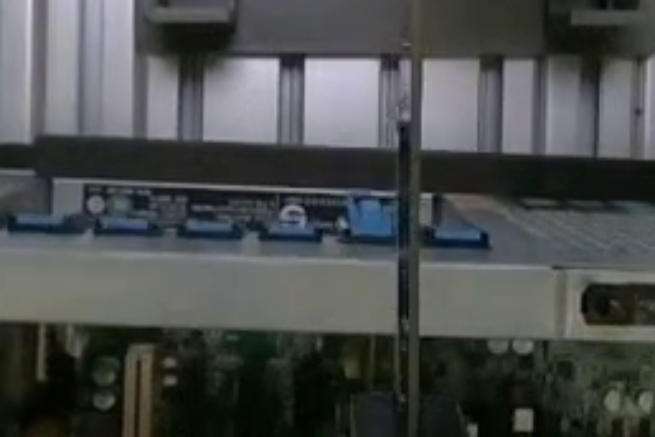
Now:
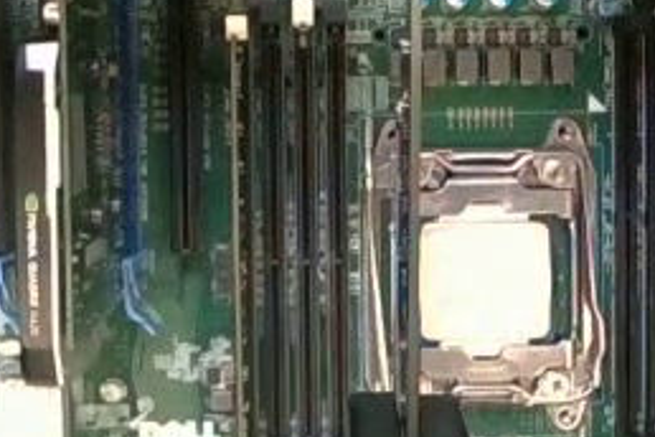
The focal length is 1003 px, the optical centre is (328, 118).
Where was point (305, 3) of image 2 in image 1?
[527, 416]
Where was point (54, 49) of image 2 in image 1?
out of view
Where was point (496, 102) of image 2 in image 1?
out of view
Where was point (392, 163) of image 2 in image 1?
out of view
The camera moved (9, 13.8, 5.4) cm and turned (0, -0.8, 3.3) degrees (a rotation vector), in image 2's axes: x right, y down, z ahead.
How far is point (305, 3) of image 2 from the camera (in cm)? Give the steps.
Same point in image 1: (527, 416)
Lens distortion: small
Without the rotation = (527, 416) rotated by (0, 0.8, -3.3) degrees = (558, 405)
Shift in y = 405 - 3 = 402 px
Pixels from centre = 405 - 118 = 287 px
Depth = (focal length · move down - pixels from centre · move ahead) / shift = (1003 · 13.8 - 287 · 5.4) / 402 = (13841.4 - 1549.8) / 402 = 12291.6 / 402 = 30.6 cm
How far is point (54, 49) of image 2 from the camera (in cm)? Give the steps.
Same point in image 1: out of view, so can't triangulate
Depth ≈ 25.8 cm
